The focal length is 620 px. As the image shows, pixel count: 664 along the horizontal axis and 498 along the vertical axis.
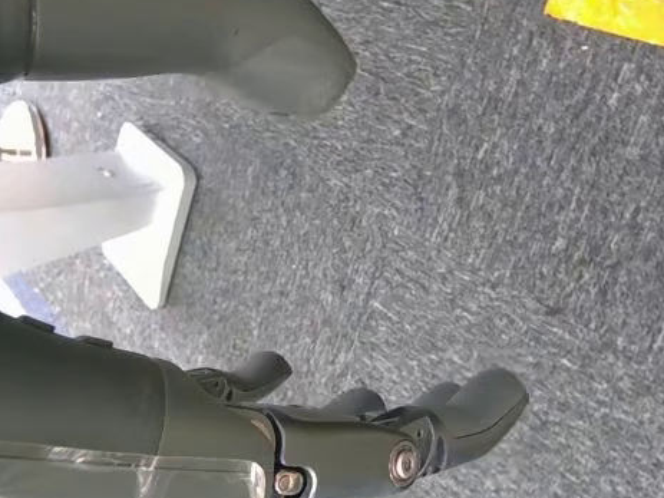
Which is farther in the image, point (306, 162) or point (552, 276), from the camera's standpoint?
point (306, 162)

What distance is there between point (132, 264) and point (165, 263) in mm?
116

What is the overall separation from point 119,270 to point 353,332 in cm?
64.0

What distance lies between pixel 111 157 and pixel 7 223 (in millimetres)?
285

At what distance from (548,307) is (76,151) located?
124.2cm

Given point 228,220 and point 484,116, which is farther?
point 228,220

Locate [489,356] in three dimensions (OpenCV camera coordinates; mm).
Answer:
(197, 134, 765)

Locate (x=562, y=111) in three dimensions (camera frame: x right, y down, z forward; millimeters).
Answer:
(260, -155, 683)

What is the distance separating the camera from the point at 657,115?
61.6 centimetres

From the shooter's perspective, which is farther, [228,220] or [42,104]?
[42,104]

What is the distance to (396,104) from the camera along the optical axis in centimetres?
84.5

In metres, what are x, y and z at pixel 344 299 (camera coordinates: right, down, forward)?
(0.020, 0.075, 0.932)

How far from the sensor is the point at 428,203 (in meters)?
0.818

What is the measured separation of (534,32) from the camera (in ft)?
2.303

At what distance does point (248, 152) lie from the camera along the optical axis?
107.1cm

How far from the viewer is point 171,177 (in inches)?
46.84

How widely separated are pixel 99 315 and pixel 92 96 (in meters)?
0.514

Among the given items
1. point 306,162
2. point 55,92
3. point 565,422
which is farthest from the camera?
point 55,92

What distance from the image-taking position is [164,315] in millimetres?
1283

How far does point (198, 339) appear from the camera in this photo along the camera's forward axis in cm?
120.7

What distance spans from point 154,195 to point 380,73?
1.793 ft

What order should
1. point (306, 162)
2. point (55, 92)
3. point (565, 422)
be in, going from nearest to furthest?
point (565, 422), point (306, 162), point (55, 92)

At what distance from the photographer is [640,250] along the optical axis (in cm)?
63.4
